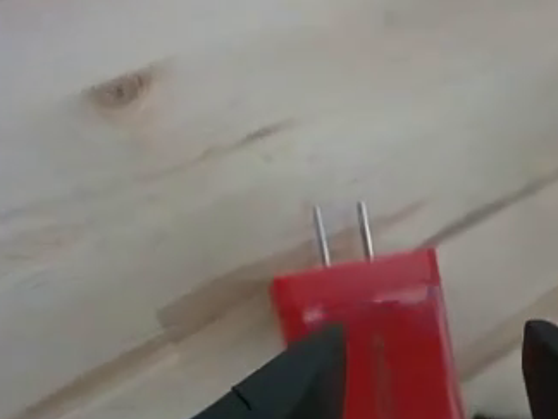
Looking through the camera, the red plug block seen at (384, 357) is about 14.3 centimeters away.
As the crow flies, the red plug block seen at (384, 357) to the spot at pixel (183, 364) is 6.0 centimeters.
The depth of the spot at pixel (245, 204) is 17.4 centimeters.
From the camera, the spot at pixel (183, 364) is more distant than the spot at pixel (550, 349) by 8.3 centimeters.
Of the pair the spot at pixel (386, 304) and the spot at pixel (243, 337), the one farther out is the spot at pixel (243, 337).
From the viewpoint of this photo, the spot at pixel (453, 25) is 18.8 centimeters away.
